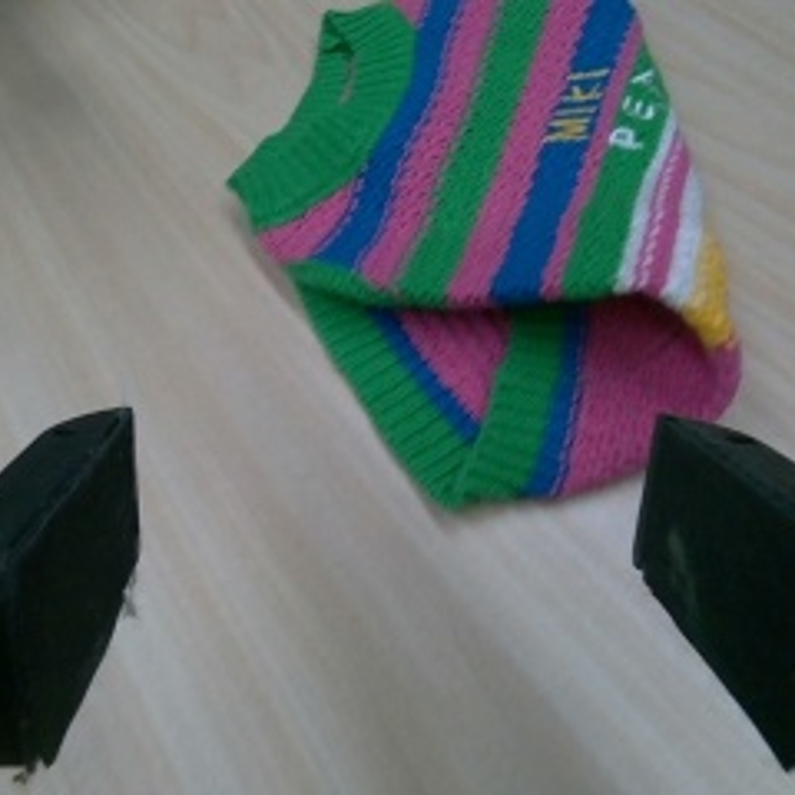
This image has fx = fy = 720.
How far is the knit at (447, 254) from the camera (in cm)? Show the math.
Actual span ≈ 12.0 cm
Edges: (307, 306), (689, 166)
Span in pixels = √((689 - 307)² + (306 - 166)²) = 407 px
Distance from the camera = focal length × actual span / span in pixels = 720 × 12.0 / 407 = 21.2 cm
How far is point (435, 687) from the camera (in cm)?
17.4
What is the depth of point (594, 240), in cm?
20.2
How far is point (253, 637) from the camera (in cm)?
18.5
